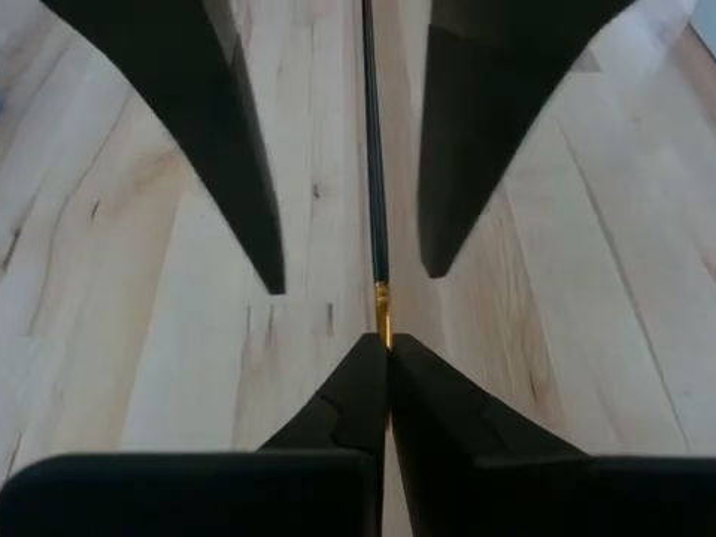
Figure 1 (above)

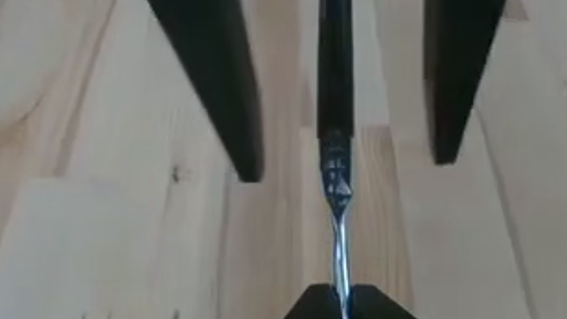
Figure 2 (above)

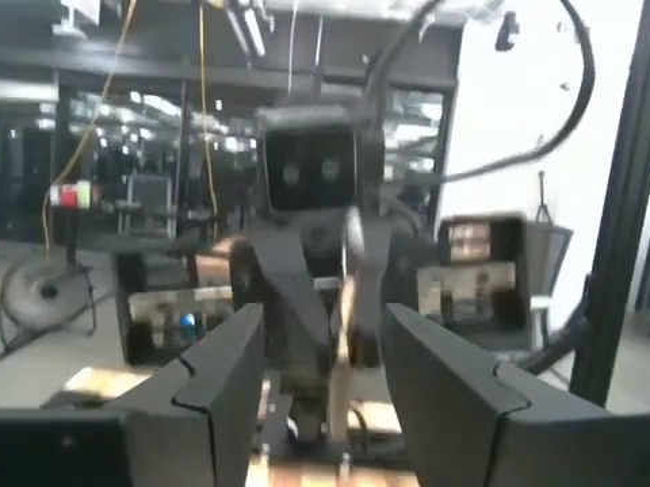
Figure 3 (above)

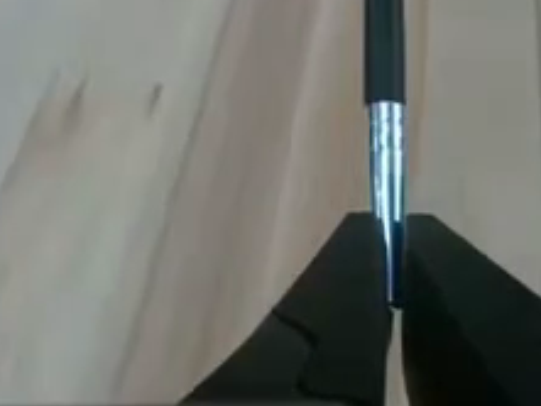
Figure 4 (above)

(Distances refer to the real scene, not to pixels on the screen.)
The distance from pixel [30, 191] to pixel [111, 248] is 0.03 metres.
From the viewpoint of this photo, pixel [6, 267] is 0.24 metres away.
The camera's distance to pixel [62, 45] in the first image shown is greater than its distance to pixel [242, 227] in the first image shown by 0.25 metres.
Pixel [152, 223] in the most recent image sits 0.25 metres from the camera.
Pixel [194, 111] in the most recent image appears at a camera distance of 0.28 metres.
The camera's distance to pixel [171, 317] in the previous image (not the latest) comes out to 0.19 metres.
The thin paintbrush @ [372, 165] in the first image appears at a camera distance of 0.27 metres.
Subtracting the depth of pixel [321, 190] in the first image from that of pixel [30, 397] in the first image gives -0.07 metres.
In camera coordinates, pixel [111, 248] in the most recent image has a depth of 0.25 metres.
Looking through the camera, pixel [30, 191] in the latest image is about 0.26 metres away.
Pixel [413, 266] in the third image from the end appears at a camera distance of 0.24 metres.
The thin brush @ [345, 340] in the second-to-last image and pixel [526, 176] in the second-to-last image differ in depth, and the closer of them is the thin brush @ [345, 340] in the second-to-last image.
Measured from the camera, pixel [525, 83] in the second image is 0.31 metres away.
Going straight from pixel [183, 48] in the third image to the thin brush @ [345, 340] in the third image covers 4.89 metres.
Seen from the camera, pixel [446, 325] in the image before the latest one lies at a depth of 0.21 metres.
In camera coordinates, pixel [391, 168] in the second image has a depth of 0.27 metres.
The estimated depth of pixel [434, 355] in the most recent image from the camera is 0.08 metres.
